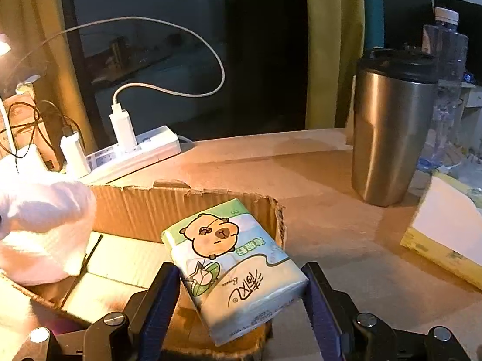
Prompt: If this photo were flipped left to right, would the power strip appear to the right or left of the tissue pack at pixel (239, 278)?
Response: right

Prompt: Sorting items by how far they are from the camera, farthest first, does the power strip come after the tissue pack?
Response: no

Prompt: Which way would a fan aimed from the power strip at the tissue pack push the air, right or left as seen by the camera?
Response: right

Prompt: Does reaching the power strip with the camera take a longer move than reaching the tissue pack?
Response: yes

